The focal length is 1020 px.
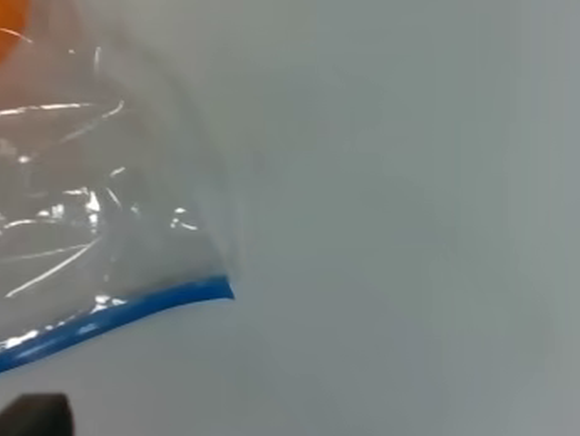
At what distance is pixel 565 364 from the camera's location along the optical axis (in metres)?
0.392

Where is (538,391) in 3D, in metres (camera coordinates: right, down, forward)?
(0.095, 0.066, 0.390)

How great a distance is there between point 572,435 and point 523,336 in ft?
0.133

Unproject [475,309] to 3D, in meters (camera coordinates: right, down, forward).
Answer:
(0.073, 0.036, 0.399)

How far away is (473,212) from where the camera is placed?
409mm

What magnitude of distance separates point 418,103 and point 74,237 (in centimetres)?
15.0

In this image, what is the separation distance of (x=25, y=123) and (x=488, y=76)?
19.3cm

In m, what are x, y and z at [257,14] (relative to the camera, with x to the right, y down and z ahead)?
(-0.014, -0.087, 0.434)

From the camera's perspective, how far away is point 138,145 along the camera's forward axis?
0.422 m

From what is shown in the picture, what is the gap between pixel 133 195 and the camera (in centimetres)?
41.7

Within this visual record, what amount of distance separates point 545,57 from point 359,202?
99 mm

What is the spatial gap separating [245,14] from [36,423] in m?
0.344

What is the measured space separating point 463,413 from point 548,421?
0.106 ft

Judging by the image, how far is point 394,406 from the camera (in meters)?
0.392

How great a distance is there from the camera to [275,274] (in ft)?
1.334

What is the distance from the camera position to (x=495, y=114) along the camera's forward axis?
0.418 meters

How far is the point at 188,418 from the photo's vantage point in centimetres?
39.5

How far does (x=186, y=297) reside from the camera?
406 millimetres
